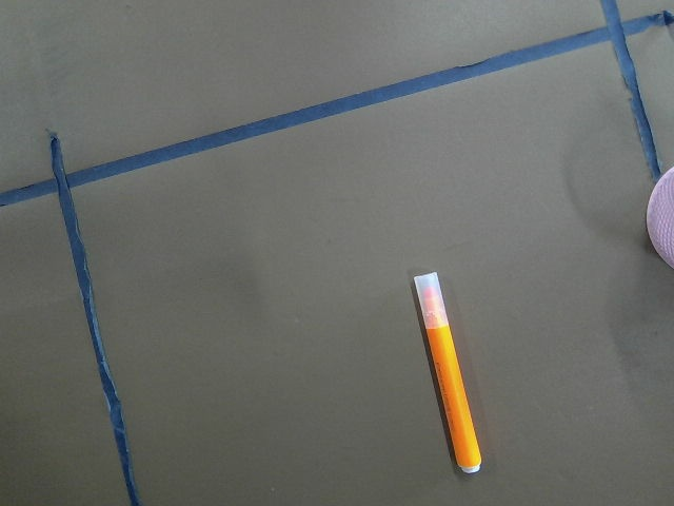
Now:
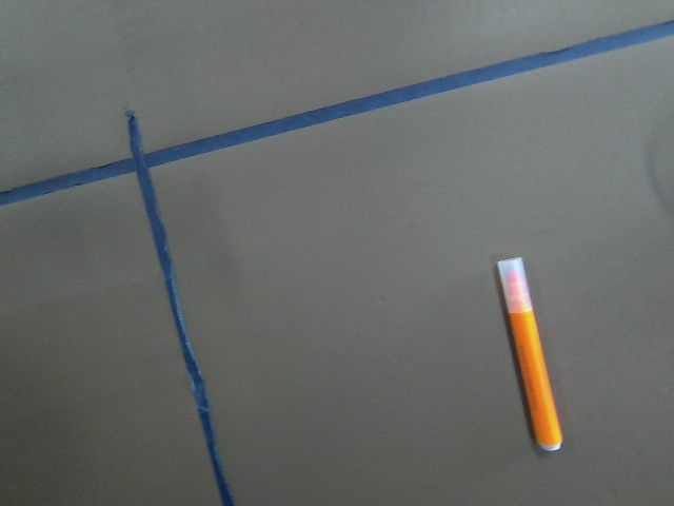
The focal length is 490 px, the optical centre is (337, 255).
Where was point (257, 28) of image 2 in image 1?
[175, 51]
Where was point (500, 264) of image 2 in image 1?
[416, 279]
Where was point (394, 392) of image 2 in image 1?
[312, 412]
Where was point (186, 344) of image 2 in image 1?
[104, 363]
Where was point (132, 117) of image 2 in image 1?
[54, 139]
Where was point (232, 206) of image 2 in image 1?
[150, 224]
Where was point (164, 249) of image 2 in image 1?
[83, 267]
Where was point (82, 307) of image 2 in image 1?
[3, 326]
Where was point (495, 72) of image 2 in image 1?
[408, 88]
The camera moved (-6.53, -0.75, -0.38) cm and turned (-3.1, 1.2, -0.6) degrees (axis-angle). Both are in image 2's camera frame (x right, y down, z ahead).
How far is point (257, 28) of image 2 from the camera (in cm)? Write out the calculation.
Same point in image 1: (175, 51)
Lens distortion: small
With the camera's turn undone = (175, 51) rotated by (3.1, -1.2, 0.6) degrees = (162, 16)
Parallax in x = 162 - 257 = -95 px
Pixels from centre = 162 - 337 = -175 px
Depth = (focal length * move right - pixels from centre * move ahead) / parallax = (490 * (-6.53) - (-175) * (-0.38)) / (-95) = (-3199.7 - 66.5) / (-95) = -3266.2 / (-95) = 34.4 cm
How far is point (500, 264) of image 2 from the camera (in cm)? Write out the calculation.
Same point in image 1: (416, 279)
Lens distortion: small
With the camera's turn undone = (416, 279) rotated by (3.1, -1.2, 0.6) degrees = (405, 253)
Parallax in x = 405 - 500 = -95 px
Pixels from centre = 405 - 337 = 68 px
Depth = (focal length * move right - pixels from centre * move ahead) / parallax = (490 * (-6.53) - 68 * (-0.38)) / (-95) = (-3199.7 - (-25.84)) / (-95) = -3173.86 / (-95) = 33.4 cm
